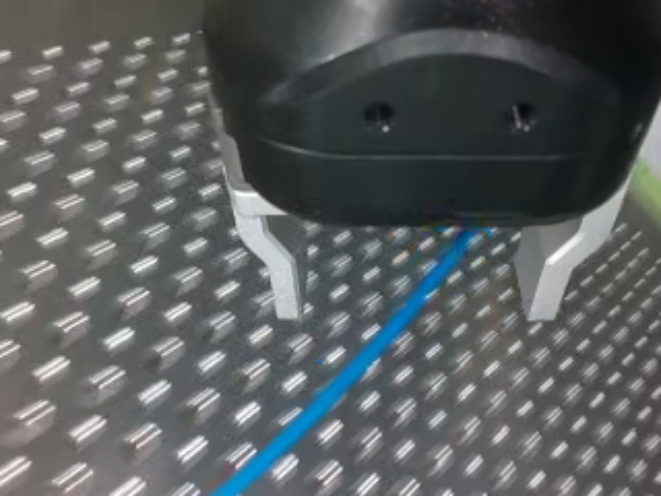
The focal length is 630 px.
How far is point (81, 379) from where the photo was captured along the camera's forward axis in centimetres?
18.0

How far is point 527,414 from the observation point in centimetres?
24.3

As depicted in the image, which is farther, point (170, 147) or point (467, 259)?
point (467, 259)

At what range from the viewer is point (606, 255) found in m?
0.343

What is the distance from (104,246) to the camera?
0.686ft

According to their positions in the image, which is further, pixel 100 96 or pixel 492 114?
pixel 100 96

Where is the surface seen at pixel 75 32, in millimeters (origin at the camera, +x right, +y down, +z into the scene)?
(-103, -88, 266)

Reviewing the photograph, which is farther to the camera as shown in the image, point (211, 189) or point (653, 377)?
point (653, 377)

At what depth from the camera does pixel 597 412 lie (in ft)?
0.858

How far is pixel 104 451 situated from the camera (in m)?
0.170

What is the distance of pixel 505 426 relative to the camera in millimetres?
234

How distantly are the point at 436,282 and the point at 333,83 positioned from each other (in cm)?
19.8

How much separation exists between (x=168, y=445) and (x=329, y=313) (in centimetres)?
7.7

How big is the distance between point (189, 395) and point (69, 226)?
68 millimetres

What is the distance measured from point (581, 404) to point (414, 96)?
225 millimetres

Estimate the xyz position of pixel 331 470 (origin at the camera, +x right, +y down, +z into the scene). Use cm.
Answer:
(0.0, 6.9, 19.4)

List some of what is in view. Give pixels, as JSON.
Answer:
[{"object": "blue cable", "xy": [360, 362]}]

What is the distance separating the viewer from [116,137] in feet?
0.787
